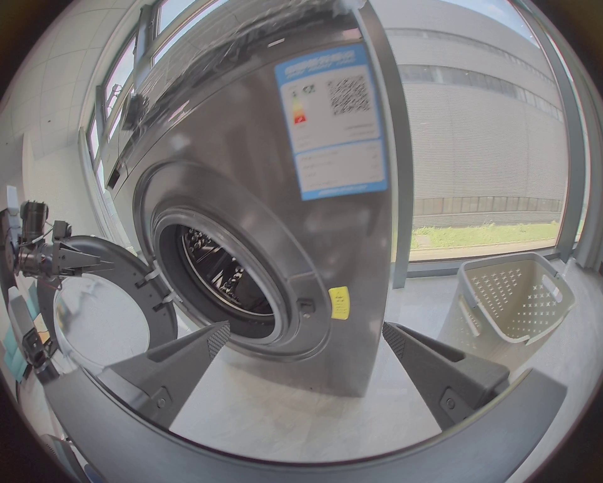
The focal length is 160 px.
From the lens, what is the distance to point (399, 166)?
1.636 feet

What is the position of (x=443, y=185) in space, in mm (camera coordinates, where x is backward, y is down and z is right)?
(-561, -248, 629)

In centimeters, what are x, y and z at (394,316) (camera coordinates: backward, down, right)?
(-60.5, 32.4, 39.5)

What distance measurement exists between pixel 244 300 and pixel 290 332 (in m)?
0.208

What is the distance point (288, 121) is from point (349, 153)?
5.0 cm

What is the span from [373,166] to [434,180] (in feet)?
2.379

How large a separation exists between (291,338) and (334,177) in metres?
0.272

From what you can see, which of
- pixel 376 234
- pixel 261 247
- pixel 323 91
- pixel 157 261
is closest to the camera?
pixel 323 91

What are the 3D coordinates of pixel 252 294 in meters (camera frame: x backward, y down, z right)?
(-0.408, 0.139, -0.129)

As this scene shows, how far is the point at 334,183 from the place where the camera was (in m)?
0.118

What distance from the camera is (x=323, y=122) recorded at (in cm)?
9.9

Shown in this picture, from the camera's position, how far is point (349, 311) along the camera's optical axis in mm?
178

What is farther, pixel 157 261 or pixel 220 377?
pixel 220 377

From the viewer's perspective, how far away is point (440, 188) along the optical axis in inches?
22.50

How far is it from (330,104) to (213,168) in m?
0.120

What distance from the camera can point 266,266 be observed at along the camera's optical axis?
0.193m

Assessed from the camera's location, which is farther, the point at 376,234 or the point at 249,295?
the point at 249,295

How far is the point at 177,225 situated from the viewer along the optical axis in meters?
0.282

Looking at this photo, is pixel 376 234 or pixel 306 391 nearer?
pixel 376 234

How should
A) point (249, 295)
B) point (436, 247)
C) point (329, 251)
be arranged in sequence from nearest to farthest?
point (329, 251)
point (249, 295)
point (436, 247)

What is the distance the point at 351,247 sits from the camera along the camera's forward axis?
14.0 centimetres

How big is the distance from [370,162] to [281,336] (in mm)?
294

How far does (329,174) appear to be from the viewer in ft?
0.380
